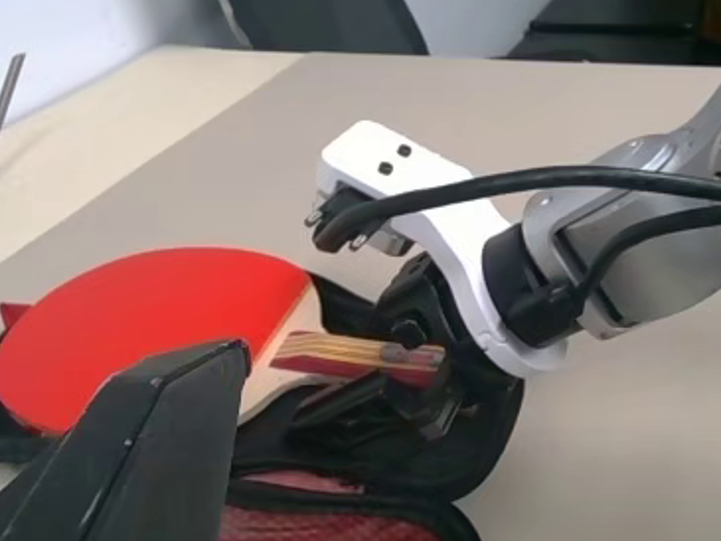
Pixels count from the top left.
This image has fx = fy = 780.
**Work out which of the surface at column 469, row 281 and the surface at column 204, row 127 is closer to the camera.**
The surface at column 469, row 281

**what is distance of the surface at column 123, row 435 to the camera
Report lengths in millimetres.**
71 millimetres

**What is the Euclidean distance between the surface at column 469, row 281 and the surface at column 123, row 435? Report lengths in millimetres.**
209 millimetres

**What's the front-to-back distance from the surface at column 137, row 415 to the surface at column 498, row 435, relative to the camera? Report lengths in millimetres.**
246 millimetres

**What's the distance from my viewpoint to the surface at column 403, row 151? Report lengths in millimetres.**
293 millimetres

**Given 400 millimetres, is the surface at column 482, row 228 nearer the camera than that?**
Yes

